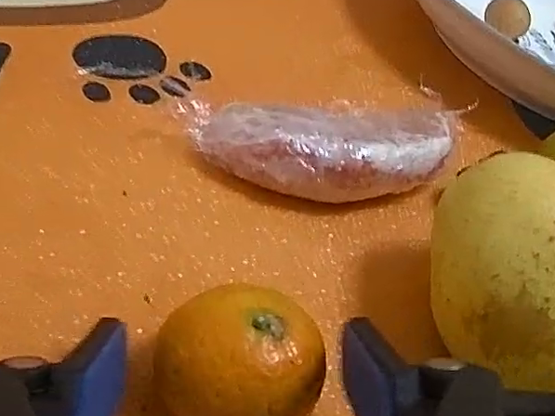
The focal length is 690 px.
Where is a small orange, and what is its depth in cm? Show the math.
Pixel: (242, 364)
Edges: (154, 341), (321, 389)
Apparent size = √((321 − 154)² + (389 − 341)²) = 174 px
Physical size ≈ 3.7 cm
Distance = focal length × physical size ÷ apparent size = 690 × 3.7 ÷ 174 = 14.7 cm
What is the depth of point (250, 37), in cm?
30.0
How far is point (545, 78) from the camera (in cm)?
27.2
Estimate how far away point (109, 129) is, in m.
0.23
